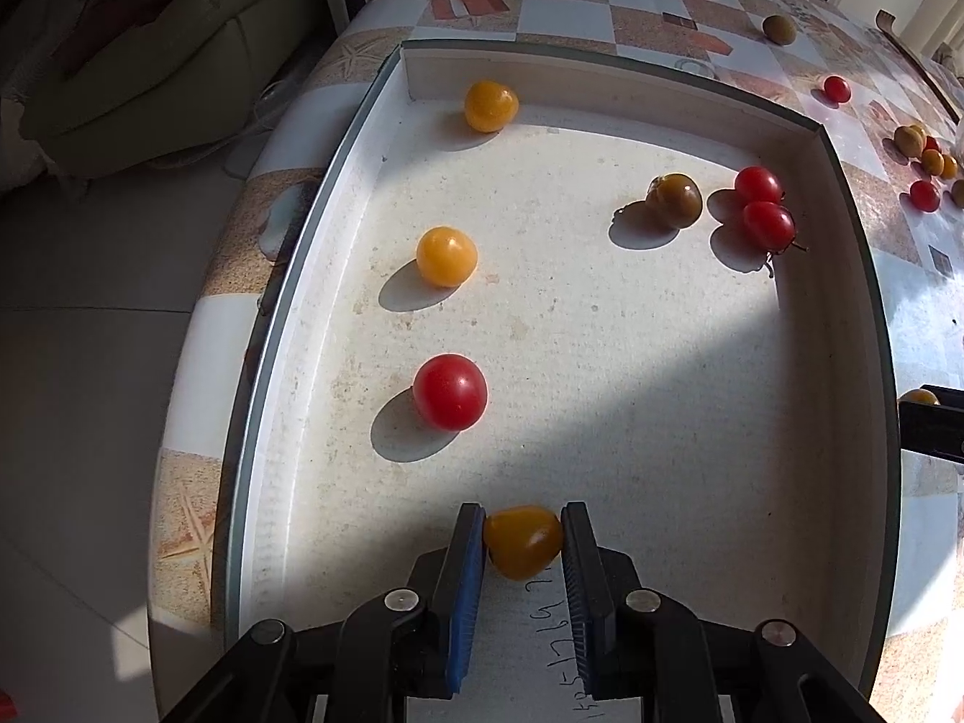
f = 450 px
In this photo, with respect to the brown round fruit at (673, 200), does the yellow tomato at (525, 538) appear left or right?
left
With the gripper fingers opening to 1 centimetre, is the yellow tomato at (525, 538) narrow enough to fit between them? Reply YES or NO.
NO
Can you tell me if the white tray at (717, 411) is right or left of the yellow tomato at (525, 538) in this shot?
right
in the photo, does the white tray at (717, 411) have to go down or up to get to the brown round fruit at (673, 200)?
up
